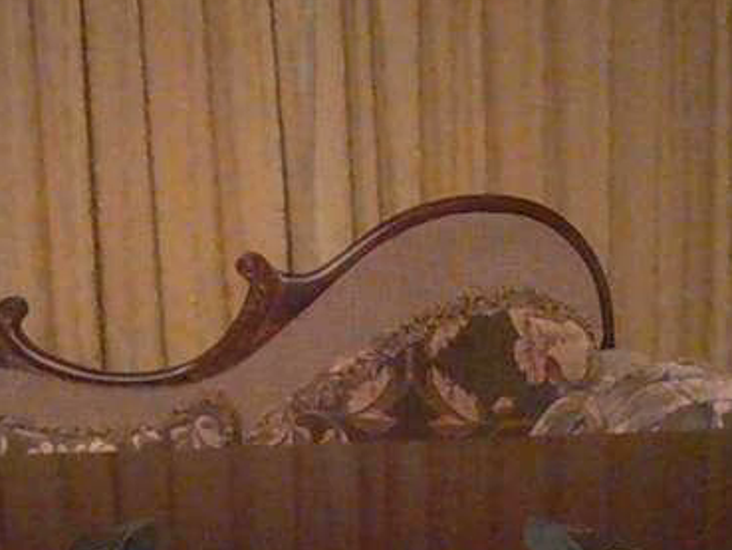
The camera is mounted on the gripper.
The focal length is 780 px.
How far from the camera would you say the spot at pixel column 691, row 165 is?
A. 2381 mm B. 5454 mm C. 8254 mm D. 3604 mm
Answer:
A
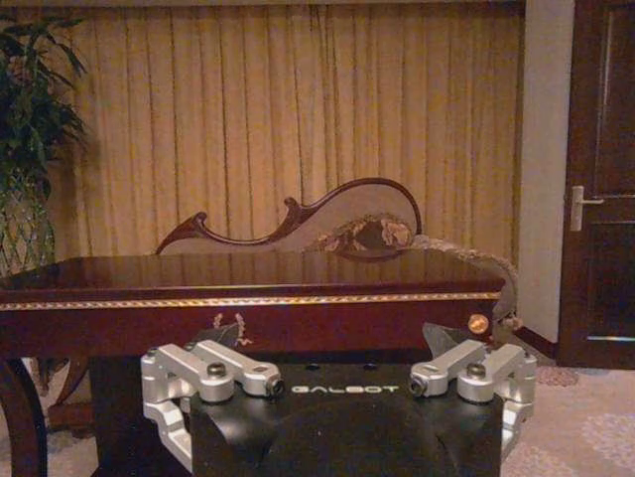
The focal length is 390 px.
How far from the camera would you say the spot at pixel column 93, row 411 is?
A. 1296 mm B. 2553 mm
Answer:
A
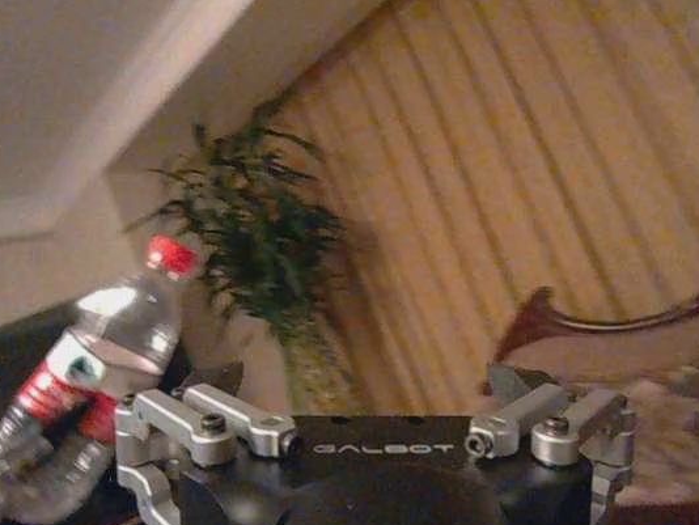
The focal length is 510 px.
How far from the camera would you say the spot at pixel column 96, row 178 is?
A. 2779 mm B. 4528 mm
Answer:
A
